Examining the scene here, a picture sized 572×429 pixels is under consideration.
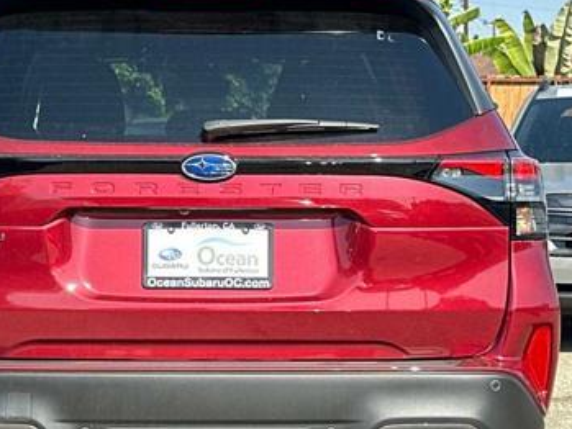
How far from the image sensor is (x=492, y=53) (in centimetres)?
3375

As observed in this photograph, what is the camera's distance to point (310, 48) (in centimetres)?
407

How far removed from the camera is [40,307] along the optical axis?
374cm

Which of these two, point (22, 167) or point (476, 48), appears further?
point (476, 48)

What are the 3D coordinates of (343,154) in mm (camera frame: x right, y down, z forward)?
(151, -157, 3851)

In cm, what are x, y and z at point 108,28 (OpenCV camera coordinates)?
(-50, -52, 407)

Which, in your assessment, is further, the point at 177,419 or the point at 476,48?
the point at 476,48

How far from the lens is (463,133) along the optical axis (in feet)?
13.0

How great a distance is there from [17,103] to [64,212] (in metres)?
0.36

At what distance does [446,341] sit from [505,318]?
172mm

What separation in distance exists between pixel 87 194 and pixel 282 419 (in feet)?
2.55

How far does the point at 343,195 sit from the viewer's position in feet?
12.5

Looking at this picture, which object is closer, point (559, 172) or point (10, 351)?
point (10, 351)

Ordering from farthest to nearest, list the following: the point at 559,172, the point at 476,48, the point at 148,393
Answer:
1. the point at 476,48
2. the point at 559,172
3. the point at 148,393

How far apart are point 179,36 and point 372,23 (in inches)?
21.6

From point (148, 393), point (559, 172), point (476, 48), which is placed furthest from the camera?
point (476, 48)

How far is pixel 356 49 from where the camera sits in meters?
4.07

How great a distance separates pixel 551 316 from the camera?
395 cm

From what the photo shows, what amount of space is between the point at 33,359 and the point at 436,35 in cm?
145

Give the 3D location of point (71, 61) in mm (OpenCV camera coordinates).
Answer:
(-592, -423, 4007)

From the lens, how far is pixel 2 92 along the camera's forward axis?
3.95 metres

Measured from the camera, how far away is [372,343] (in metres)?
3.81

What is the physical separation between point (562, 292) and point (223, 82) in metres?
5.50
